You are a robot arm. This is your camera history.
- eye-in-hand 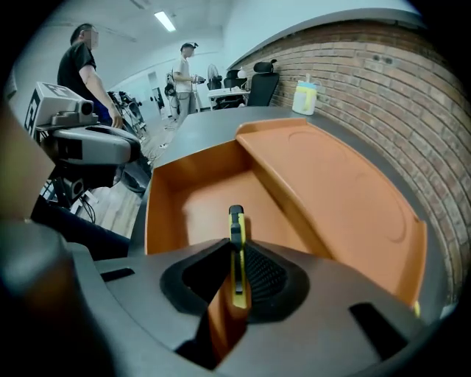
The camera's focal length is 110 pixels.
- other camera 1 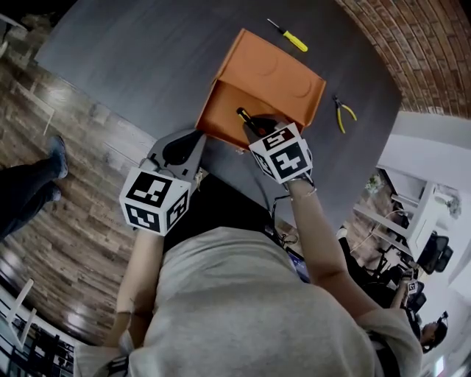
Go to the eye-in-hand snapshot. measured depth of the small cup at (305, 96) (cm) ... 39
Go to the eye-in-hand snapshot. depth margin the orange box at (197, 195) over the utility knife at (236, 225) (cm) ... 4
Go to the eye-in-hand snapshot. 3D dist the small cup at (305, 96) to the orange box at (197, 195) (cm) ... 63
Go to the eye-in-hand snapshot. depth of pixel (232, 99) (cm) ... 145
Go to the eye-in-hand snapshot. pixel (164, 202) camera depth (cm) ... 13
